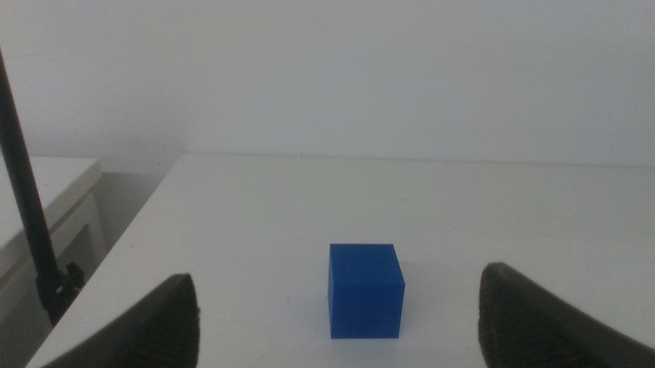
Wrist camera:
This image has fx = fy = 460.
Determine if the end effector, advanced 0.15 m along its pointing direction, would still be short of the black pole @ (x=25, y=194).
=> Yes.
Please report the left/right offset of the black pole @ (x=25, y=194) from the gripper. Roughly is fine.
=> The side-to-side move that centers the gripper on the black pole @ (x=25, y=194) is 0.29 m to the left.
